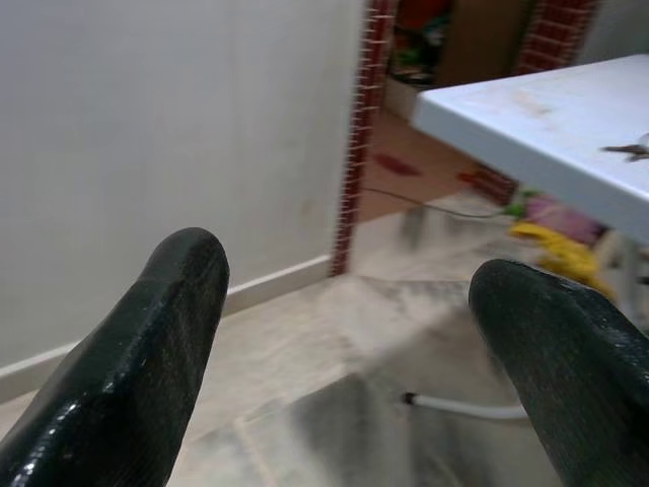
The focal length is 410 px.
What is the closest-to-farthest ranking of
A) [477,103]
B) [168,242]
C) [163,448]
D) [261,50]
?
1. [163,448]
2. [168,242]
3. [477,103]
4. [261,50]

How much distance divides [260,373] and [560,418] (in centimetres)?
99.3

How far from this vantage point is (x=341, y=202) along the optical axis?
1.152 metres

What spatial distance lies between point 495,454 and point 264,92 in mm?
937

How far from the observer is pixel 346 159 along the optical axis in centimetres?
107.7

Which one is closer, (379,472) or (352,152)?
(379,472)

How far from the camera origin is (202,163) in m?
0.870

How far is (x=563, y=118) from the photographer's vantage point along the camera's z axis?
515mm

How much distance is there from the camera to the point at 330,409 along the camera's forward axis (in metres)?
0.950

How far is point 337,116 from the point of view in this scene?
1.005 m

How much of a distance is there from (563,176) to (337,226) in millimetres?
815

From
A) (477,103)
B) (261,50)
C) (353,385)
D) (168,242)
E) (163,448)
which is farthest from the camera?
(353,385)

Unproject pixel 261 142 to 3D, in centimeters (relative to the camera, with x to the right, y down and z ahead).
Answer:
(-14.5, -22.3, 92.1)

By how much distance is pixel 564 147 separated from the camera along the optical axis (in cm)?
43.6

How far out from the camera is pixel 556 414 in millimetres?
72

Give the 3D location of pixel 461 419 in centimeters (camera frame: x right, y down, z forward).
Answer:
(31.9, 41.6, 96.1)

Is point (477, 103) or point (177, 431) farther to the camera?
point (477, 103)

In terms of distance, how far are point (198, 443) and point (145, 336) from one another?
93.5 cm

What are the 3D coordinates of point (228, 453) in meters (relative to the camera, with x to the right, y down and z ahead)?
(-0.203, 0.441, 0.858)

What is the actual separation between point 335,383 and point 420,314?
36.3cm

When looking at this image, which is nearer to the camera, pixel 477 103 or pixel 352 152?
pixel 477 103

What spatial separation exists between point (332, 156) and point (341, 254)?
32.9 centimetres

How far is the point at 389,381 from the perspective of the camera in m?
1.021
